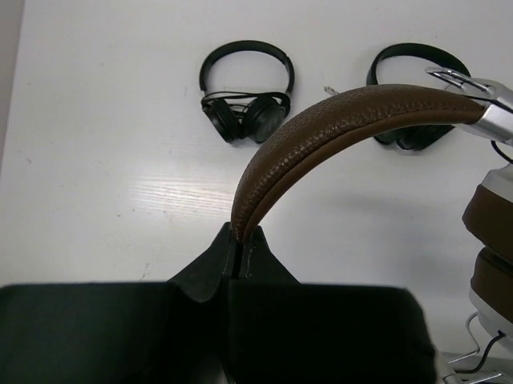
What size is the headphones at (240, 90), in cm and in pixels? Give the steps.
True span ≈ 13.7 cm
Endpoints: (201, 90), (291, 92)
Span in the image = √((291 − 201)² + (92 − 90)²) = 90 px
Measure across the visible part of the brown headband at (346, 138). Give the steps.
True span ≈ 8.1 cm
Endpoints: (235, 196), (439, 90)
Span in the image = √((439 − 235)² + (196 − 90)²) = 230 px
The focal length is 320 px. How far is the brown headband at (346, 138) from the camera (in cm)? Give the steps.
Depth = focal length × true span ÷ span in the image = 320 × 8.1 ÷ 230 = 11.3 cm
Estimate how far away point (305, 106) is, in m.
0.501
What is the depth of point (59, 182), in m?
0.516
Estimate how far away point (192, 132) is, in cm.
50.9
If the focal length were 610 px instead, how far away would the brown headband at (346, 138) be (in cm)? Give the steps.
Depth = focal length × true span ÷ span in the image = 610 × 8.1 ÷ 230 = 21.5 cm
